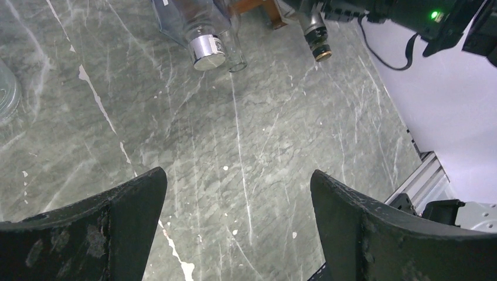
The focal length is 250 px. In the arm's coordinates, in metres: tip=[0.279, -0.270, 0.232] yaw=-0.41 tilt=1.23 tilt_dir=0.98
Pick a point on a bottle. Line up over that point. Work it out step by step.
Bottle: pixel (13, 99)
Going straight down, the gripper lands at: (165, 197)
Gap right in the picture ≈ -0.181 m
Gap up in the picture ≈ 0.099 m
Picture right, in the arm's axes = (cos(yaw), sin(yaw)) = (cos(-0.41), sin(-0.41)) = (0.917, -0.399)
Picture up, in the arm's axes = (-sin(yaw), cos(yaw)) = (0.399, 0.917)
Move = gap right × picture right + gap up × picture up = -0.181 × (0.917, -0.399) + 0.099 × (0.399, 0.917) = (-0.126, 0.163) m
Target = tip + move = (0.279, -0.270) + (-0.126, 0.163) = (0.153, -0.107) m
Distance to move = √((-0.126)² + 0.163²) = 0.206 m
Lined up to begin with (within 0.02 m)? 0.206 ≥ 0.02, so no
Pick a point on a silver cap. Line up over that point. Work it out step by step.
Silver cap: pixel (206, 46)
Going straight down, the gripper lands at: (165, 197)
Gap right in the picture ≈ -0.006 m (measured parallel to the ground, though from here the point appears right of the landing spot)
Gap up in the picture ≈ 0.130 m
Picture right, in the arm's axes = (cos(yaw), sin(yaw)) = (cos(-0.41), sin(-0.41)) = (0.917, -0.399)
Picture up, in the arm's axes = (-sin(yaw), cos(yaw)) = (0.399, 0.917)
Move = gap right × picture right + gap up × picture up = -0.006 × (0.917, -0.399) + 0.130 × (0.399, 0.917) = (0.046, 0.122) m
Target = tip + move = (0.279, -0.270) + (0.046, 0.122) = (0.325, -0.148) m
Distance to move = √(0.046² + 0.122²) = 0.130 m
Lined up to begin with (within 0.02 m)? 0.130 ≥ 0.02, so no
